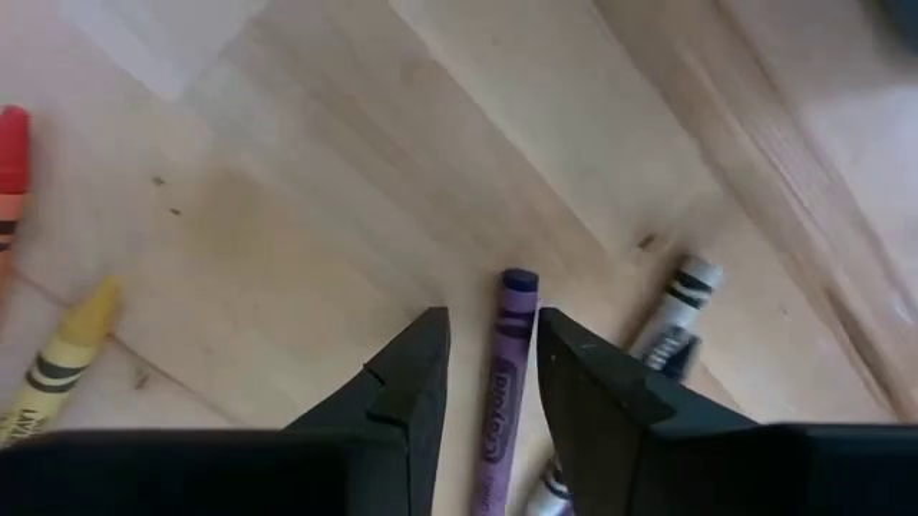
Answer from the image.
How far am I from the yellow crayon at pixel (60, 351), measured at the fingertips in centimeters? Approx. 9.0 cm.
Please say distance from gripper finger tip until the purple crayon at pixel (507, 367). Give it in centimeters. Approx. 0.8 cm.
